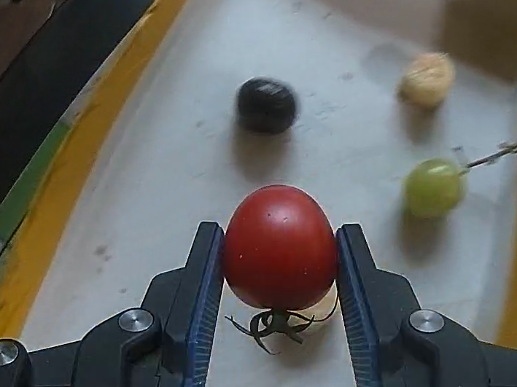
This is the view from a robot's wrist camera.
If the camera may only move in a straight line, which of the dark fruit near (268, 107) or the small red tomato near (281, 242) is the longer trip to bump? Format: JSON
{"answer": "the dark fruit"}
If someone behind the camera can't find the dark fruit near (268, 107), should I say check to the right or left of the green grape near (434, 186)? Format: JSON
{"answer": "left"}
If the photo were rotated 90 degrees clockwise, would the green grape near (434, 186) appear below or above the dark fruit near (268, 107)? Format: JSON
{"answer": "below"}
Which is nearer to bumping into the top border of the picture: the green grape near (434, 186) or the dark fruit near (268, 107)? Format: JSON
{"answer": "the dark fruit"}
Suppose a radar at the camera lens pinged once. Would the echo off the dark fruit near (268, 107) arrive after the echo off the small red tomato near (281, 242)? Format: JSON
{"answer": "yes"}
